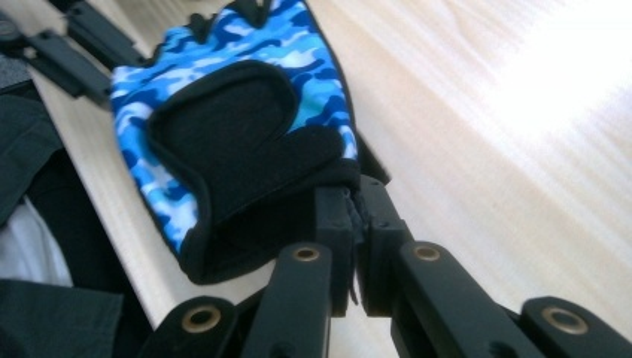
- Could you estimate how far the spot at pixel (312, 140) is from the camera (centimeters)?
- It's about 9.5 centimeters away.
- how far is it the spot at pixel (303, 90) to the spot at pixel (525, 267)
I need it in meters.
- My estimate is 0.135 meters.
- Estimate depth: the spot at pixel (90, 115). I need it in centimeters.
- 18.3 centimeters or so.
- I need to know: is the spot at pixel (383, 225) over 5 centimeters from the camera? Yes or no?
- Yes
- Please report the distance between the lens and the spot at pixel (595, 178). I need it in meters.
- The camera is 0.176 meters from the spot at pixel (595, 178).
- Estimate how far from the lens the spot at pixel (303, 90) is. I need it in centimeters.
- 10.5 centimeters or so.
